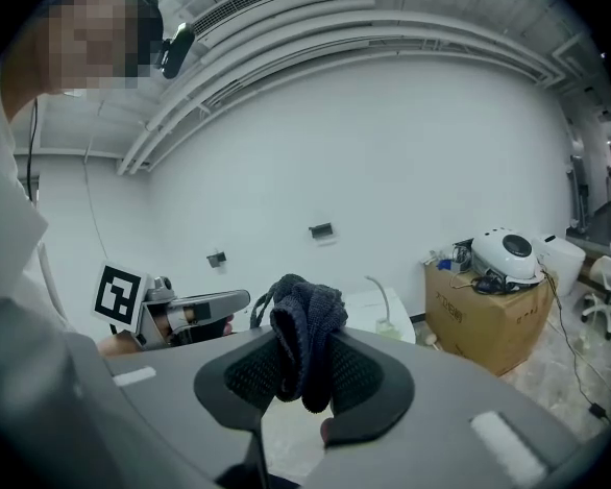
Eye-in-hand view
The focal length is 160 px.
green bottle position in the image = green bottle not visible
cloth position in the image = (304, 332)
